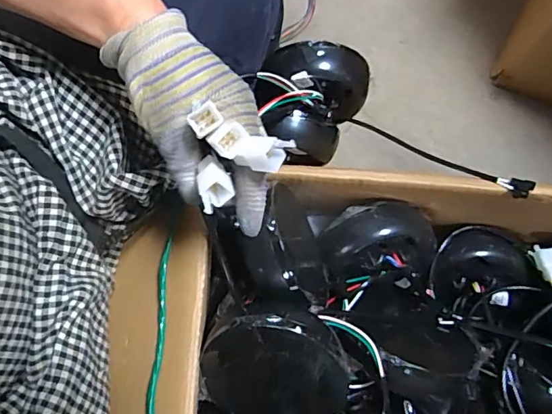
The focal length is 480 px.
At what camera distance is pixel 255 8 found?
42.4 centimetres

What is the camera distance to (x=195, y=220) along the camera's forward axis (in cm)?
39.7

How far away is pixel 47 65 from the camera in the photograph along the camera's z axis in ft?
1.199

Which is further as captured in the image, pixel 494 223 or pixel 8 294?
pixel 494 223

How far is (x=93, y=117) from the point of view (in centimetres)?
38.5

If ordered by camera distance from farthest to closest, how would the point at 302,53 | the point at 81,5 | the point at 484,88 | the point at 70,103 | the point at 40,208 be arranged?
the point at 484,88
the point at 302,53
the point at 70,103
the point at 40,208
the point at 81,5

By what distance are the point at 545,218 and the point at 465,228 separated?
0.225 ft

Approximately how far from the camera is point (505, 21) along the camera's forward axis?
958 mm

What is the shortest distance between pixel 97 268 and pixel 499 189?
1.141 feet

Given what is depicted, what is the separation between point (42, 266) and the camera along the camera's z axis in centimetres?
33.7

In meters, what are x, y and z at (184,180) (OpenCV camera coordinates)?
(-0.060, -0.017, 0.304)

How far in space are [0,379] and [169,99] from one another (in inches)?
8.98

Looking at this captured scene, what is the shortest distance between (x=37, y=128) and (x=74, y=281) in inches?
4.88

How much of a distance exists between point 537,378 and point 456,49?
0.630 metres

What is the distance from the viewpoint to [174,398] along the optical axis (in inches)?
14.36

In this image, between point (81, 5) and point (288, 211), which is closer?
point (81, 5)

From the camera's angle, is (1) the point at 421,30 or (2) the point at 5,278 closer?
(2) the point at 5,278

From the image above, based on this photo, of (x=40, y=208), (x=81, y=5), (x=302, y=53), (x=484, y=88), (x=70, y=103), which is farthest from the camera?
(x=484, y=88)

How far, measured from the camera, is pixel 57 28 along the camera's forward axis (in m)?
0.308

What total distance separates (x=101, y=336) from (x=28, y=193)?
0.426 ft

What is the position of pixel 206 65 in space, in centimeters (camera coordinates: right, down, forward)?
(-4.3, -8.7, 29.3)

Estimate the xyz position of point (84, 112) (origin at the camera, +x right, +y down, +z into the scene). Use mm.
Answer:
(-159, -78, 382)

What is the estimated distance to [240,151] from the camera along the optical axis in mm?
276
